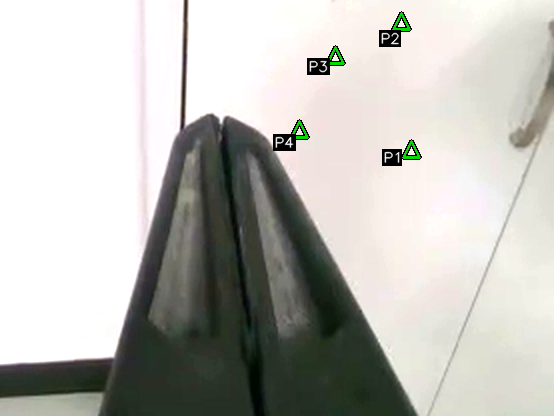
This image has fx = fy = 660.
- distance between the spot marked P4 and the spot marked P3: 2.0 cm
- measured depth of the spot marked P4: 15.5 cm
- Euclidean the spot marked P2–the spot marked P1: 3.6 cm
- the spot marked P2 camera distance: 14.3 cm
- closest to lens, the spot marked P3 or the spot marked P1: the spot marked P3
